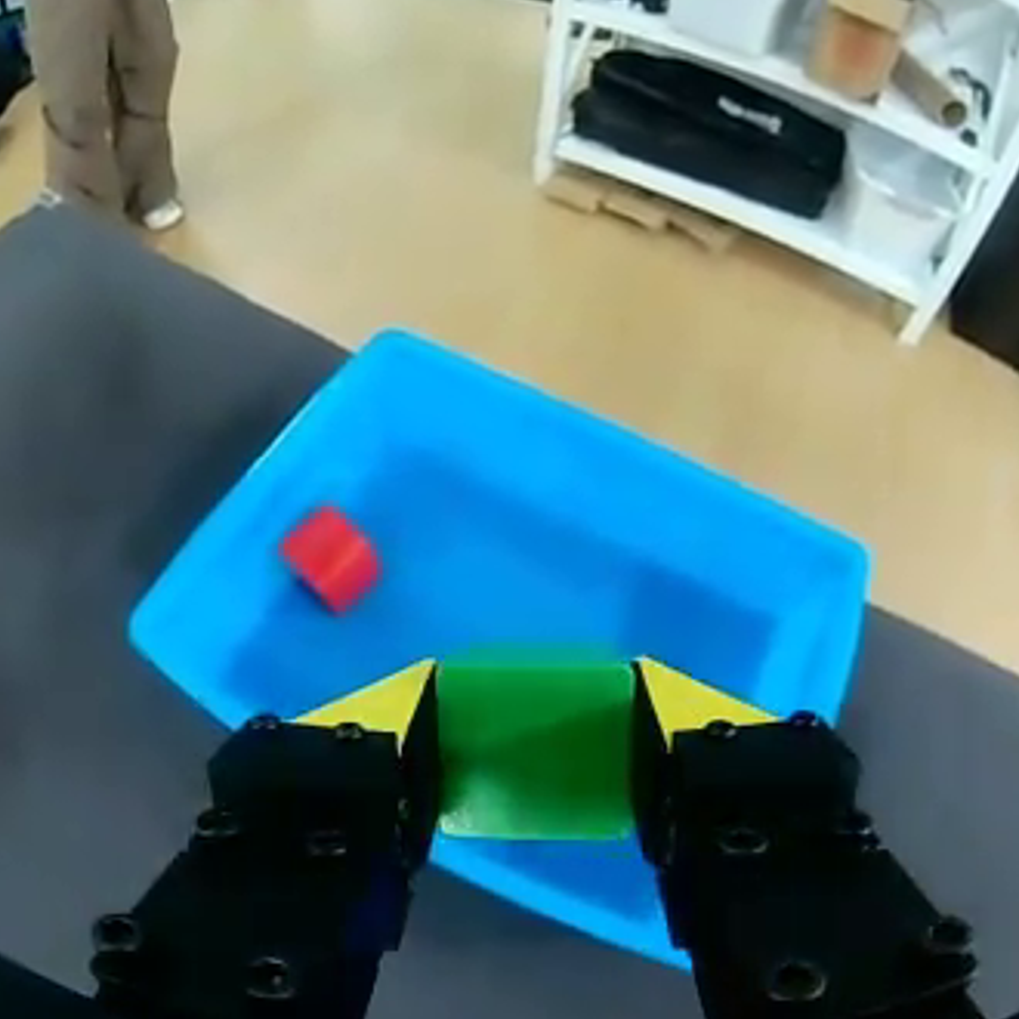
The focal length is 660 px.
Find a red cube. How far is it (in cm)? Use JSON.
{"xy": [335, 560], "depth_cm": 25.0}
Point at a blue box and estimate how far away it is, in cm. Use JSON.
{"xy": [625, 554], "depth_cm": 29.8}
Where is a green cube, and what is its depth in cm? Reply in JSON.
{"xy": [532, 745], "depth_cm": 10.3}
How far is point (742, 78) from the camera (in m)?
1.58
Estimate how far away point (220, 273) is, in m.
1.39
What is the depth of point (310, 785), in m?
0.07
